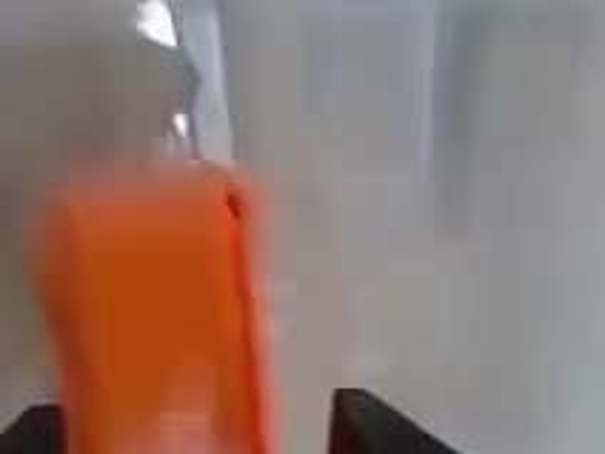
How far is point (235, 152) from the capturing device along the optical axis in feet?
0.564

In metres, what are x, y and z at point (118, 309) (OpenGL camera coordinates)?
(-0.021, -0.010, -0.105)

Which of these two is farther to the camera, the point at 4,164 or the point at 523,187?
the point at 523,187

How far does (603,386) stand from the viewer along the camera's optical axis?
0.204m

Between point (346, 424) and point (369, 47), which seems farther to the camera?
point (369, 47)

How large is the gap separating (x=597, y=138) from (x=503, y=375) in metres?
0.049

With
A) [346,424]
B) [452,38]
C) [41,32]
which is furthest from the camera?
[452,38]

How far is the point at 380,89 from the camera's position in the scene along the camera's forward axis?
17.8 cm

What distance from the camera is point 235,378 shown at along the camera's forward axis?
0.365 feet

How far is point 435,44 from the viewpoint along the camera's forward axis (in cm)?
17.9

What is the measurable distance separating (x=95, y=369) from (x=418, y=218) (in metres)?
0.093

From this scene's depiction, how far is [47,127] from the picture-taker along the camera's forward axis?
16.1 cm

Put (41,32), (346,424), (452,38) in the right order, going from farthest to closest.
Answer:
1. (452,38)
2. (41,32)
3. (346,424)

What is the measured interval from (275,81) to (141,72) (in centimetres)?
2.4

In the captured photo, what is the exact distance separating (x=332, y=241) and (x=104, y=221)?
0.082 m

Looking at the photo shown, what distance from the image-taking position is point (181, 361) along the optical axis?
0.108 m

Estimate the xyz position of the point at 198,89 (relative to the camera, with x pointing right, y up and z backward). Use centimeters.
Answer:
(-1.9, 2.4, -16.8)

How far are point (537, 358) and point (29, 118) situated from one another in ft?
0.364

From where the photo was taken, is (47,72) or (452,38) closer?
(47,72)

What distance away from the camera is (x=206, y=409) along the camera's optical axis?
0.361 ft

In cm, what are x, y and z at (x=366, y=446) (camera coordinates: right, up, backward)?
(0.6, -2.2, -9.3)

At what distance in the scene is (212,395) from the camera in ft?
0.361

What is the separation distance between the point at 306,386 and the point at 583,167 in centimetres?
6.7
